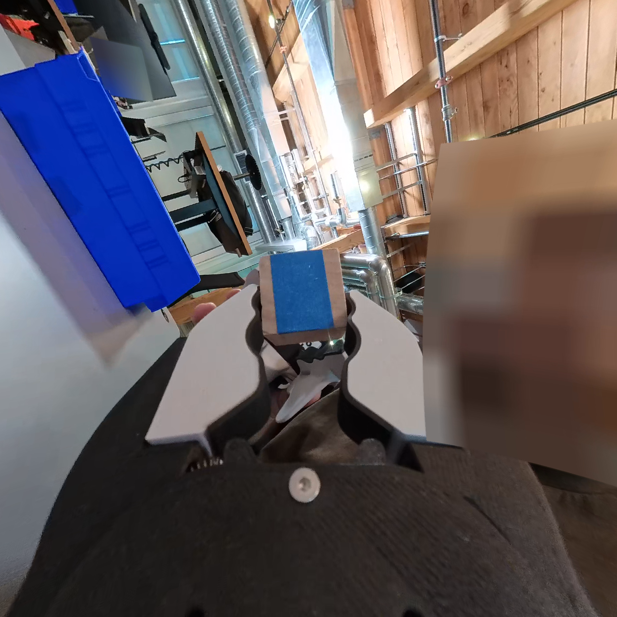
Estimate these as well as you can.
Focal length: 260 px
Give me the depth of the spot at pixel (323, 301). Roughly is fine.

approximately 12cm

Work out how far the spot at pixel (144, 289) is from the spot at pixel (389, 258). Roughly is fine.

approximately 358cm

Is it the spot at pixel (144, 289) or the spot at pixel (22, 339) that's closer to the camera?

the spot at pixel (22, 339)

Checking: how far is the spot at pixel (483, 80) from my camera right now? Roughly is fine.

approximately 212cm

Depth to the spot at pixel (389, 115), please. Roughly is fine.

approximately 268cm

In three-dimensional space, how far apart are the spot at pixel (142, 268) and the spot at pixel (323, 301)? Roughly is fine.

approximately 32cm

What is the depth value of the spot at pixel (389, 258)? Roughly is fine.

approximately 359cm

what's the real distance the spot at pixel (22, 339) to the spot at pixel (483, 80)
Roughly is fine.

approximately 317cm

